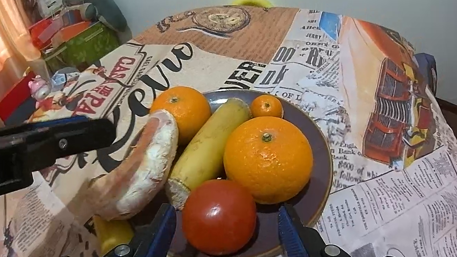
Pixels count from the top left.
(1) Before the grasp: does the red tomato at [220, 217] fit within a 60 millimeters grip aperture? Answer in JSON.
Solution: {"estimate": true}
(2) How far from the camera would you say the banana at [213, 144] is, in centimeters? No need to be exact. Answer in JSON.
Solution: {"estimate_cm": 17}
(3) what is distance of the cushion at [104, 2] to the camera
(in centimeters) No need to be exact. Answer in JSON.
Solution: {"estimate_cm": 97}
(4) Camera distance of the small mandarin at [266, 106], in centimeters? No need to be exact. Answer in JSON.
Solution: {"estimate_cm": 20}
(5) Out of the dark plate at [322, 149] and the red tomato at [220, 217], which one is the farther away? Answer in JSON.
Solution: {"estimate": "dark plate"}
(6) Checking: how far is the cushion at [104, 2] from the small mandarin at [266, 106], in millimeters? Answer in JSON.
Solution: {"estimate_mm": 1501}
